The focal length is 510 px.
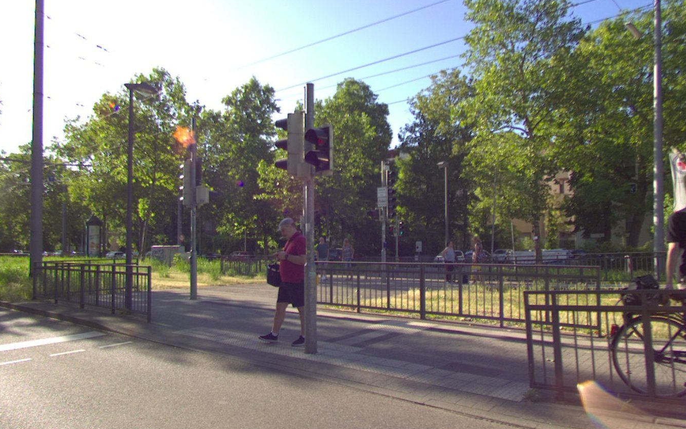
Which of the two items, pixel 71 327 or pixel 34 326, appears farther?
pixel 34 326

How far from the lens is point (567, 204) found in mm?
52517

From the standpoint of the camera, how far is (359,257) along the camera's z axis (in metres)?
52.5

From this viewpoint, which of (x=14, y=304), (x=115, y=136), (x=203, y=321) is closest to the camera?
(x=203, y=321)

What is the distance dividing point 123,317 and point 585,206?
4686 cm

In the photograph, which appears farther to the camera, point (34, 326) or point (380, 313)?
point (34, 326)

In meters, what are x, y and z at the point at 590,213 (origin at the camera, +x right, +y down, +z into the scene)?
(24.53, -0.01, 51.18)

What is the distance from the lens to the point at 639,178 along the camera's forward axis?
1904 inches

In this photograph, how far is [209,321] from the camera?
10.0 m

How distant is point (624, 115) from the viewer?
2663cm

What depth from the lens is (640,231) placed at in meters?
47.7

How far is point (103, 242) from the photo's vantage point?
59137 millimetres

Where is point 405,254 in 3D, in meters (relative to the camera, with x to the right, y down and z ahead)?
(5.87, 3.70, 48.22)

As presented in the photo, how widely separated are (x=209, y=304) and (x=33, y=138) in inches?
304

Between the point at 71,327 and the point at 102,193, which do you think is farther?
the point at 102,193

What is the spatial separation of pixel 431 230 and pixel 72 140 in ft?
135

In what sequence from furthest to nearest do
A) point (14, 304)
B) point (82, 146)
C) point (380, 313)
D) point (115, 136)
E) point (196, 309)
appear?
point (82, 146), point (115, 136), point (14, 304), point (196, 309), point (380, 313)

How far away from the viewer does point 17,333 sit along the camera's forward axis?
958 centimetres

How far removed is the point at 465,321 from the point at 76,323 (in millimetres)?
7490

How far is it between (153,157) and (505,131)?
21.0 metres

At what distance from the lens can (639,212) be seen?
157 ft

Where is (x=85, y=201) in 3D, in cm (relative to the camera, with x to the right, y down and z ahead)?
(-2566, -121, 5017)

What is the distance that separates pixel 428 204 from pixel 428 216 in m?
2.36
